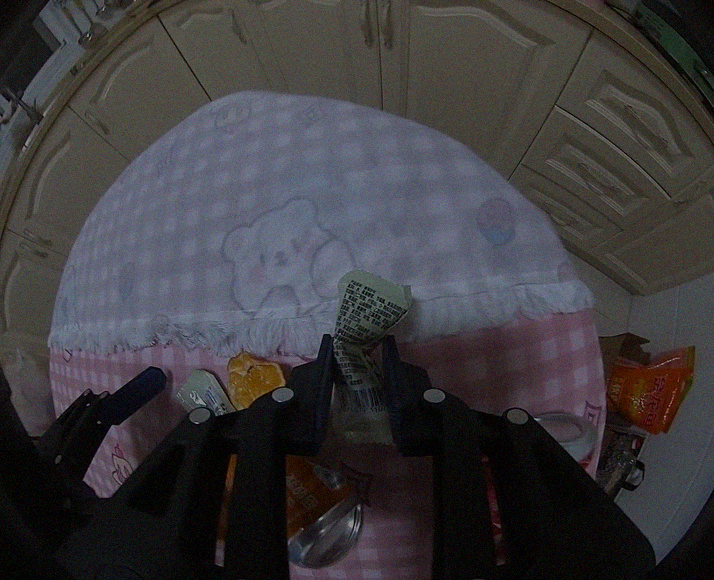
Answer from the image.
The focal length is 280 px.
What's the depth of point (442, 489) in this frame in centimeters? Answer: 4.4
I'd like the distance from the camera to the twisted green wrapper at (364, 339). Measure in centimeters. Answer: 11.4
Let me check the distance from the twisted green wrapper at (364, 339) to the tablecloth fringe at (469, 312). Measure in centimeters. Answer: 6.1
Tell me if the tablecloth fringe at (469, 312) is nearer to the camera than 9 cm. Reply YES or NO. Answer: NO
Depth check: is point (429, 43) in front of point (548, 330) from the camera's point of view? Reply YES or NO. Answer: NO
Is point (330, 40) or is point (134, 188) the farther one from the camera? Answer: point (330, 40)
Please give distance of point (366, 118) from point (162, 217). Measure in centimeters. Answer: 17.5
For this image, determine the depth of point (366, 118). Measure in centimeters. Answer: 17.6
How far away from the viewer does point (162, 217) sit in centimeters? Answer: 17.5
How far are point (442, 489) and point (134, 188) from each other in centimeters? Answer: 30.5
